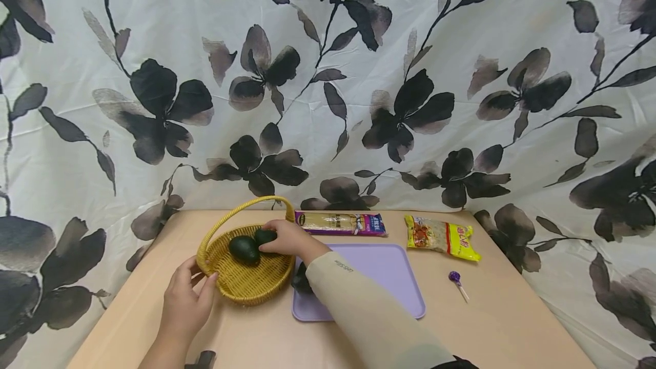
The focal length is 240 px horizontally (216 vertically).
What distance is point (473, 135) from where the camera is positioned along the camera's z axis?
0.649 metres

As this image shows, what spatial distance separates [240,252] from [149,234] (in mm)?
241

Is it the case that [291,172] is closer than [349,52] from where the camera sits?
No

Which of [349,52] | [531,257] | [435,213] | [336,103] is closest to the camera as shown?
[349,52]

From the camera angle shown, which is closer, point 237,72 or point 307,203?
point 237,72

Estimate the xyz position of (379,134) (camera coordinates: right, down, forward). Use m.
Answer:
(0.134, -0.146, 0.635)

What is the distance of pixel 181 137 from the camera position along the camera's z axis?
1.982ft

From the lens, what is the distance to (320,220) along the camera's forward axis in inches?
28.96

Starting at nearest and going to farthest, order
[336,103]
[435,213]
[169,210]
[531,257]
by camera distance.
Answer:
[336,103] → [531,257] → [169,210] → [435,213]

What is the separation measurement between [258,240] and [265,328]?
0.689 feet

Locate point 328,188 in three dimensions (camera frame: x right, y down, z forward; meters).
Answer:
(-0.002, 0.012, 0.754)

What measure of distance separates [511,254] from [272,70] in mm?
835

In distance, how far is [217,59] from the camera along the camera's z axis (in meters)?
0.504

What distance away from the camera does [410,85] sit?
55.9 cm

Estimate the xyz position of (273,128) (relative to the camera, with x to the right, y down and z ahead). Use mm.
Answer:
(-144, -161, 615)

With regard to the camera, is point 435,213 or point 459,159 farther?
point 435,213

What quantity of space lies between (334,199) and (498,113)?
0.517m

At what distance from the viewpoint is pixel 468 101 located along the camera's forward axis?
58.3 cm

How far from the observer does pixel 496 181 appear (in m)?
0.669

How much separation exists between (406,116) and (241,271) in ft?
1.978

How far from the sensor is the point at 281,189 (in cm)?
73.2

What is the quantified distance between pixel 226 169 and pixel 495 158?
744mm

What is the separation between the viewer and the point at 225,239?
2.019 ft
